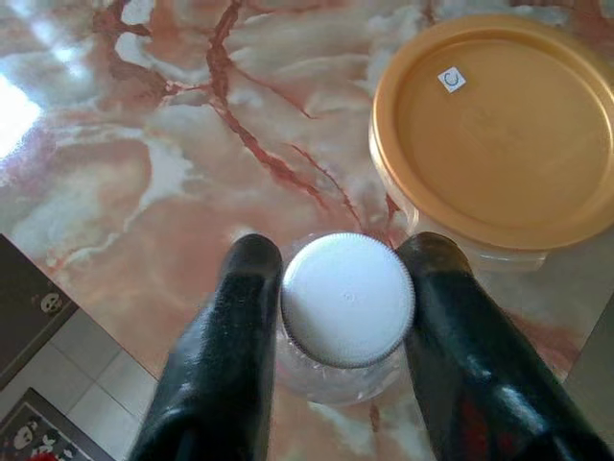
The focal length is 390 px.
Question: Going by depth from the camera, is the white cap at pixel (x=346, y=298) the nearer one relative to the small white sticker at pixel (x=450, y=79)? Write 1 for yes and 0 for no.
Answer: 1

Question: hey which is further back, point (x=519, y=203) or point (x=214, y=241)
Answer: point (x=214, y=241)

Question: How much more distant from the viewpoint is point (x=102, y=181) than point (x=502, y=132)? No need to be exact.
Answer: 2 inches

